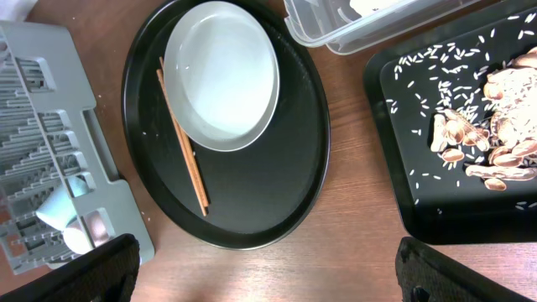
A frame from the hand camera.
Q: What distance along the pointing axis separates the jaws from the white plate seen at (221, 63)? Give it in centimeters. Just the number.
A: 30.7
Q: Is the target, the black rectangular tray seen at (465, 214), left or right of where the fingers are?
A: right
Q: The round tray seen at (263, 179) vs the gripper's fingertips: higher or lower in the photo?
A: higher
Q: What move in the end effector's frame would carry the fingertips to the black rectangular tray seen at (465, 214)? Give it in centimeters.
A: right by 19.6; down by 9.7; forward by 14.6
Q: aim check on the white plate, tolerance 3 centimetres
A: no
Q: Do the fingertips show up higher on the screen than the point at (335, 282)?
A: yes
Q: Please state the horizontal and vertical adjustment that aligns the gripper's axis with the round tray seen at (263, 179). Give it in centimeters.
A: left by 0.5; down by 12.0
